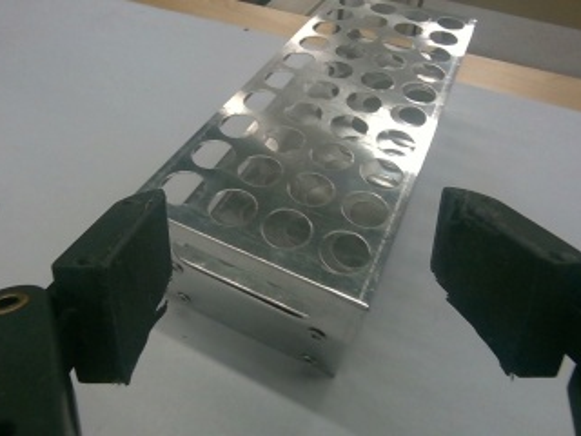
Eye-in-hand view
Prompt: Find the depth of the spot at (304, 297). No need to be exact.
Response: 15 cm.

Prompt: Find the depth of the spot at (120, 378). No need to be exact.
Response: 7 cm.

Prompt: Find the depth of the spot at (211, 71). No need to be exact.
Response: 35 cm.

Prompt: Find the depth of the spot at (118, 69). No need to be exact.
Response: 35 cm.

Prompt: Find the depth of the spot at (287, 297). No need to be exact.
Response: 16 cm.

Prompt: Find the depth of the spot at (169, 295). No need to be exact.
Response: 20 cm.

